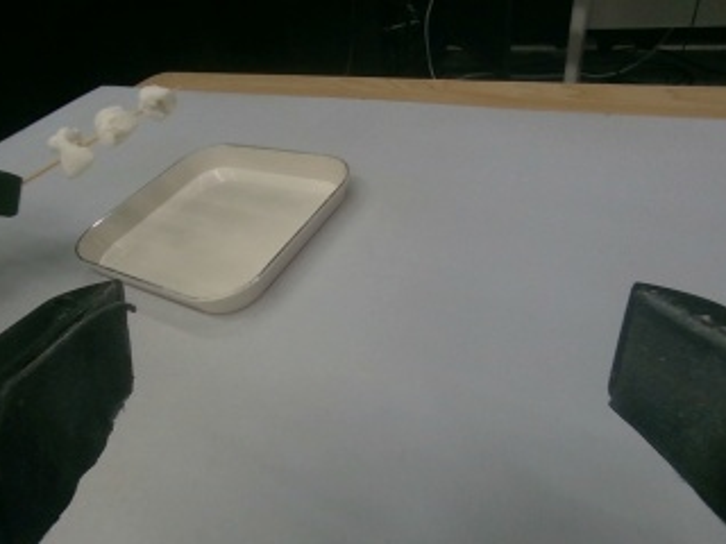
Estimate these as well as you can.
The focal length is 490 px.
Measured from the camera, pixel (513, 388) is 0.21m away.
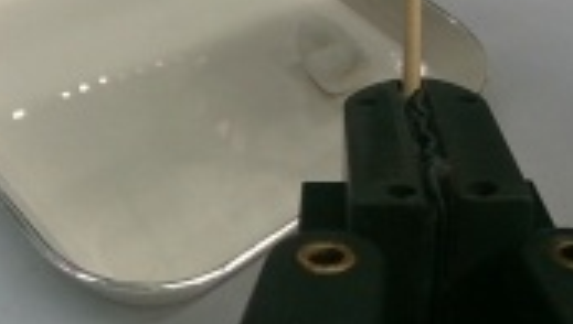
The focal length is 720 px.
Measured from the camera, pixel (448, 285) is 0.08m away.
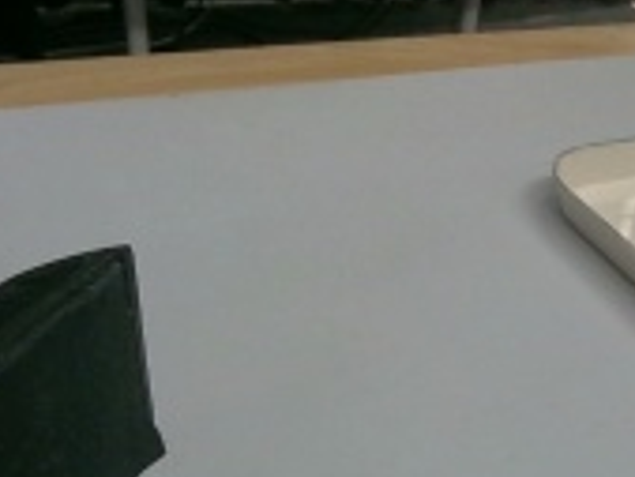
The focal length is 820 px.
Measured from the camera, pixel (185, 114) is 0.41m away.
